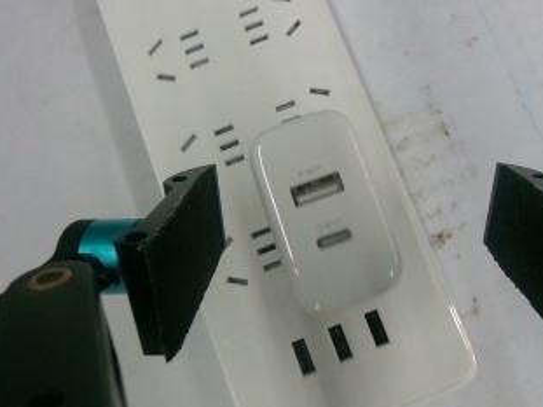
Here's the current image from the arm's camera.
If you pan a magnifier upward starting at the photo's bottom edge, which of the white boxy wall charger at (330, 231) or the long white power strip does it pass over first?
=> The white boxy wall charger
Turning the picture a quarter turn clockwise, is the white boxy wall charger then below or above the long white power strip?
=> Below
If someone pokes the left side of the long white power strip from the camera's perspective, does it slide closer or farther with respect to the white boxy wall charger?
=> Closer
